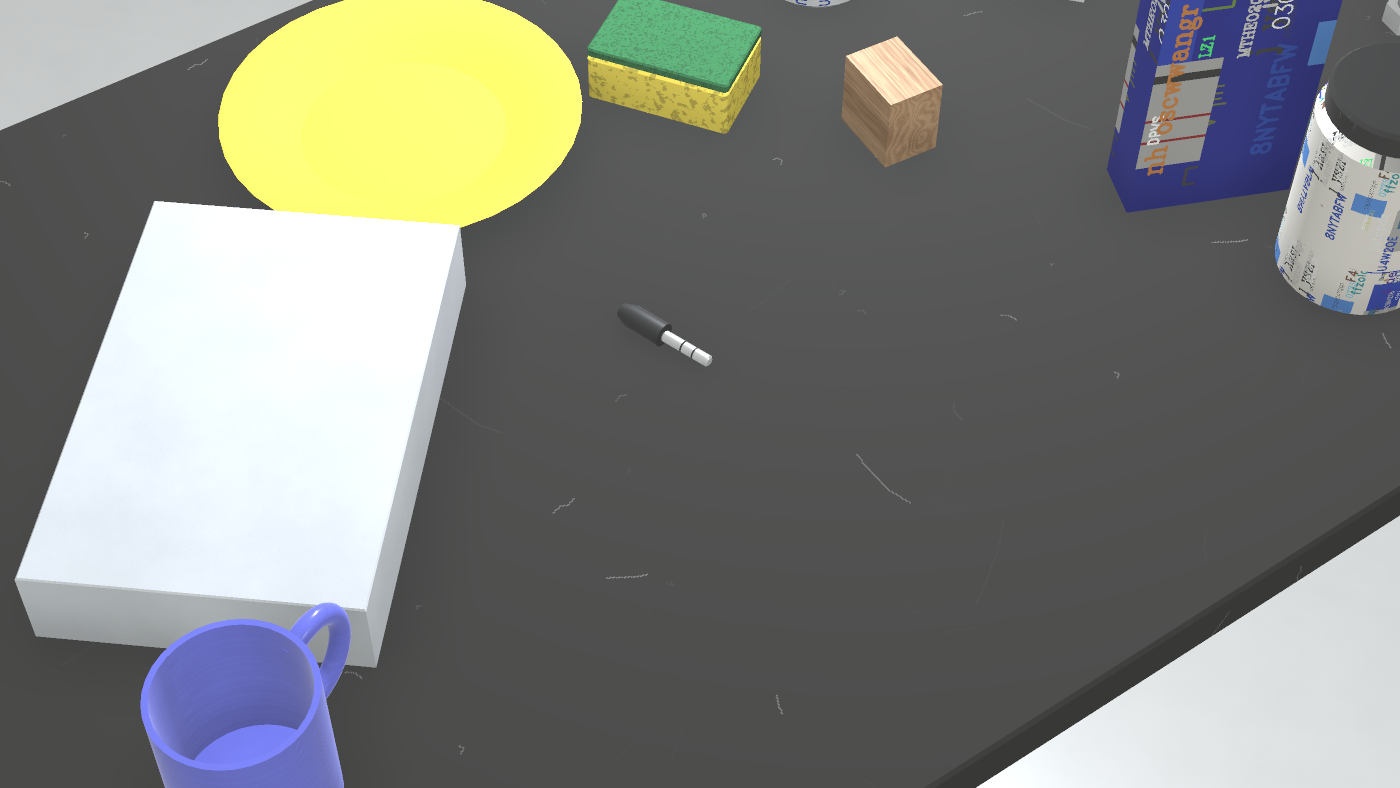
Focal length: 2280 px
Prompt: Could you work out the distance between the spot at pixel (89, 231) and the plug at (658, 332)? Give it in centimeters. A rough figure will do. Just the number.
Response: 32

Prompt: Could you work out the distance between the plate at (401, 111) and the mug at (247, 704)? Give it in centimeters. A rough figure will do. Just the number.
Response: 41

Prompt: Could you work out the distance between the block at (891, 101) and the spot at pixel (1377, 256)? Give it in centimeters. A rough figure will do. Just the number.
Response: 27

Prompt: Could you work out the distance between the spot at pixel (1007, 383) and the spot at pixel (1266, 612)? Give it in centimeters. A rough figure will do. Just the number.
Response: 94

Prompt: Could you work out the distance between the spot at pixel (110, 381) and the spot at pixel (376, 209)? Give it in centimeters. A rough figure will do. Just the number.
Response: 20

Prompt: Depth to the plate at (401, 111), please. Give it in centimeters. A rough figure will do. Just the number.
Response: 130

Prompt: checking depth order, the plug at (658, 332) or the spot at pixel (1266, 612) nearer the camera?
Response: plug at (658, 332)

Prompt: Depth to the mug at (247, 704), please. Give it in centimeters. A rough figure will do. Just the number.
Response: 102

